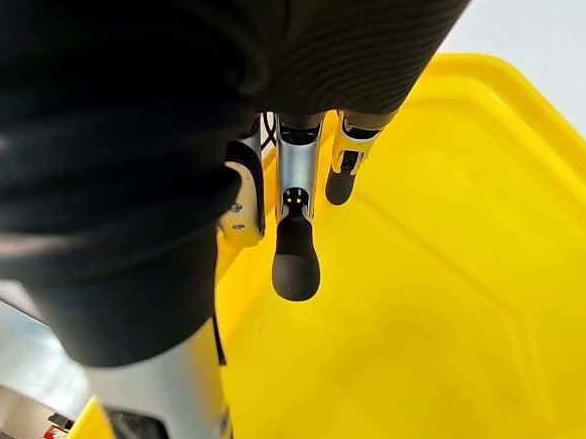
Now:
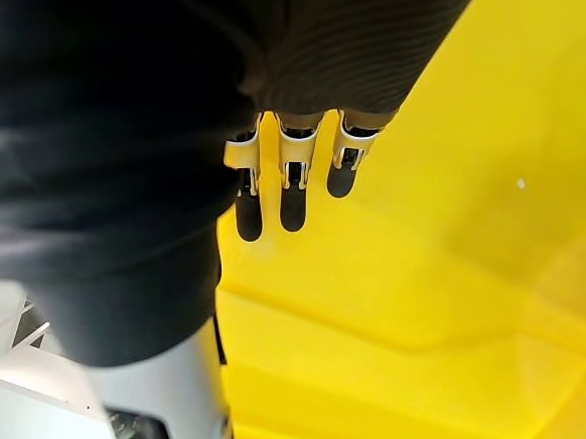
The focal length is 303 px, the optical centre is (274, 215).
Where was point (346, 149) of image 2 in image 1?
on the gripper
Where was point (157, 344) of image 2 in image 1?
on the gripper
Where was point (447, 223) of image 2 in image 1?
out of view
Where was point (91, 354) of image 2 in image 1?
on the gripper
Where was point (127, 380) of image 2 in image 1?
on the gripper
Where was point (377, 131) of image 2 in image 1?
on the gripper
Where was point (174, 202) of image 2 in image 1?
on the gripper
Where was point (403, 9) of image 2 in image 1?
on the gripper
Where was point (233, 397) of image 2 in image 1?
out of view
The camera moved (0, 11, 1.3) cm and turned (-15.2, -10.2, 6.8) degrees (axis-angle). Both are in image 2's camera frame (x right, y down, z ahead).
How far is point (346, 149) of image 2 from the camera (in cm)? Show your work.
In image 1: it moves with the camera, so can't triangulate
Estimated depth ≈ 12.7 cm
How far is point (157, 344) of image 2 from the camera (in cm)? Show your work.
In image 1: it moves with the camera, so can't triangulate
Estimated depth ≈ 6.2 cm
